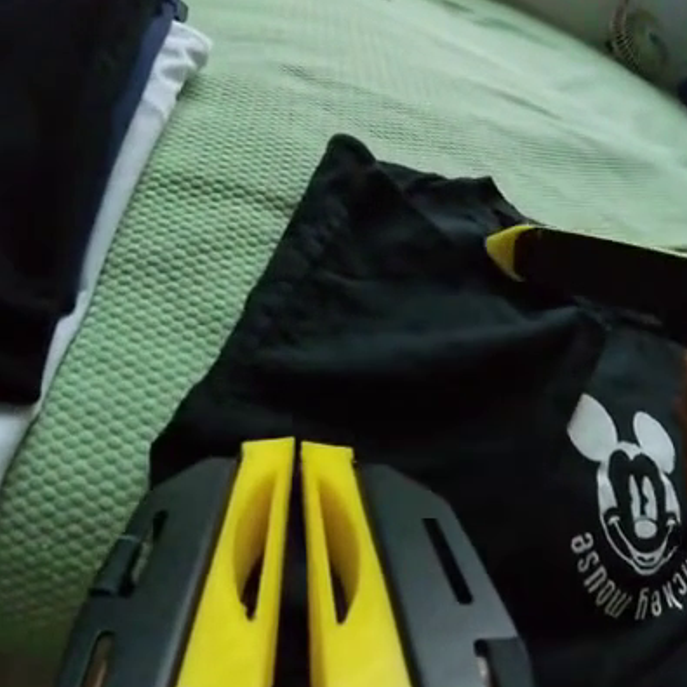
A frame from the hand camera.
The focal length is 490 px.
In camera coordinates, the surface at (x=93, y=160) has a depth of 24.1 cm.
The scene depth at the surface at (x=656, y=486) is 29.3 cm.
The depth of the surface at (x=566, y=505) is 26.6 cm.
The camera sees the surface at (x=131, y=209) at a depth of 28.5 cm.
